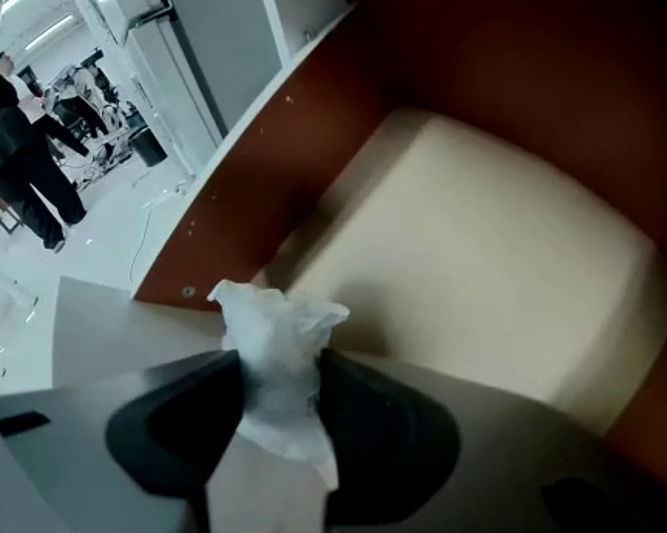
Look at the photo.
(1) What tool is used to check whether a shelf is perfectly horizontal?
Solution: A spirit level
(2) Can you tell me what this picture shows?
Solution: A gripper with dark fingers holds a crumpled white tissue-like item over an open compartment with reddish-brown sides and a pale bottom, while people stand in a bright room behind.
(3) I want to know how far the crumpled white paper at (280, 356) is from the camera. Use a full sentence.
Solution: The crumpled white paper at (280, 356) is at a depth of 99 mm.
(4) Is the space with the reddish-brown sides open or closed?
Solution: Open
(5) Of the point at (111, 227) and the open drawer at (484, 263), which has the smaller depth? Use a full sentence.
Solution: The nearer to the camera, of the point at (111, 227) and the open drawer at (484, 263), is the open drawer at (484, 263).
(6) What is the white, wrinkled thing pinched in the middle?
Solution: Crumpled tissue or paper
